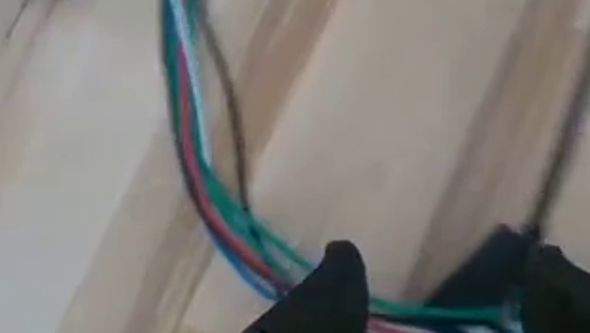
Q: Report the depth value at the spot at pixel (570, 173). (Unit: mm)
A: Around 194 millimetres
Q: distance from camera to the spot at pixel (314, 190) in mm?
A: Around 221 millimetres
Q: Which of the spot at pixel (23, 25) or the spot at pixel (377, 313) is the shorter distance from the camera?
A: The spot at pixel (377, 313)
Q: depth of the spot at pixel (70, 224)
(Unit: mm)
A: Around 249 millimetres
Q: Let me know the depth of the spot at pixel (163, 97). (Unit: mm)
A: Around 250 millimetres
